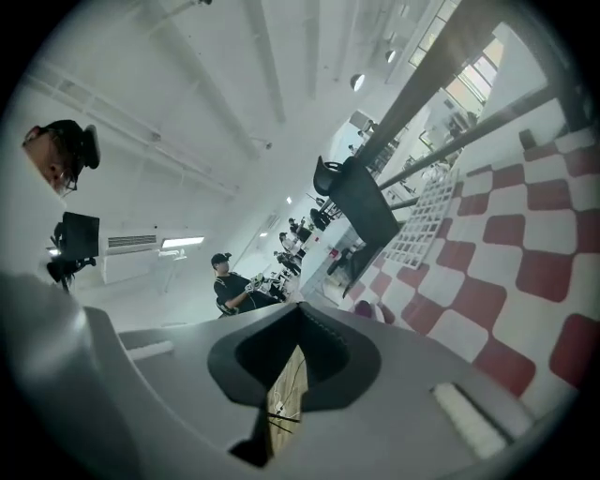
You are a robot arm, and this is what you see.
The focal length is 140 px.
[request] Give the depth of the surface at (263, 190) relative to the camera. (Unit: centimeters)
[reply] approx. 486.3 centimeters
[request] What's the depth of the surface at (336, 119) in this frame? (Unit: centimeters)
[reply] approx. 448.7 centimeters
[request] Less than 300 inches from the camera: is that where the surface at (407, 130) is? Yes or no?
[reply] yes
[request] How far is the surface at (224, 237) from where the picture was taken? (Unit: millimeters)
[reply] approx. 4771 millimeters
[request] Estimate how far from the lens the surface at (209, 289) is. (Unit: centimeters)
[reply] approx. 411.4 centimeters
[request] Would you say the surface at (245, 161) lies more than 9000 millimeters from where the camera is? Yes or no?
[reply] no
